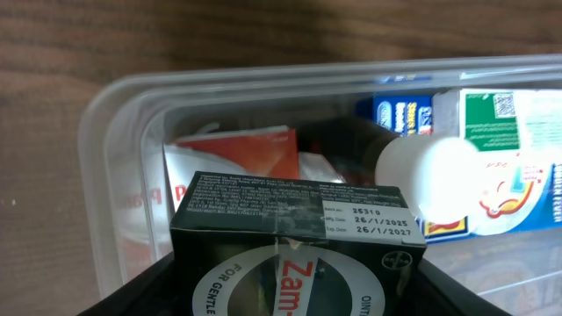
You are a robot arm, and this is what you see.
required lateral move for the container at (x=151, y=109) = left
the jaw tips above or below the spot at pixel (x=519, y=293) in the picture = above
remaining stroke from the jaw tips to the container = 0.094 m
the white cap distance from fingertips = 0.056 m
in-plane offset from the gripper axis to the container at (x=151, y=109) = 0.078 m to the left, then 0.024 m up
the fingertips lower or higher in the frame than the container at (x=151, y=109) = lower
